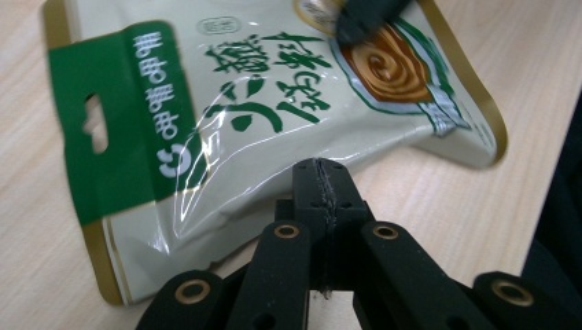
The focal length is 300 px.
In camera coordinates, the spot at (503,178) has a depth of 144 millimeters.
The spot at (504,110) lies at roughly 154 millimeters from the camera.
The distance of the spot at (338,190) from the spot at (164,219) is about 53 millimeters.
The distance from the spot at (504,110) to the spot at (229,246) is 153 millimeters.
